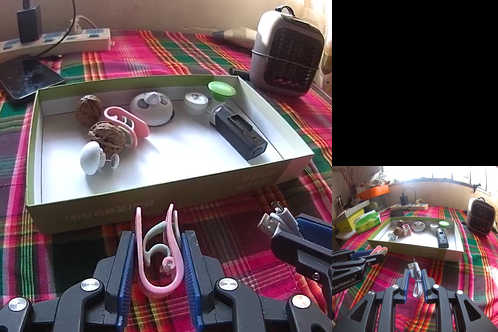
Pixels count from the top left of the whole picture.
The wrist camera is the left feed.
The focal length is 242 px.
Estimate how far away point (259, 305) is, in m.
0.065
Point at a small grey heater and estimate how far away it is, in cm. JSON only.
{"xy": [287, 52], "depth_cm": 28.2}
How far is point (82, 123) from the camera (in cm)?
22.2
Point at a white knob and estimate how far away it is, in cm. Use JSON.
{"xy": [93, 157], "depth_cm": 17.6}
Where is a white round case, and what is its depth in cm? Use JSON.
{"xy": [196, 102], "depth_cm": 24.7}
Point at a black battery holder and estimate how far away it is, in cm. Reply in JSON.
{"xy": [240, 132], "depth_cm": 22.2}
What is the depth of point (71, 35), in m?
0.365
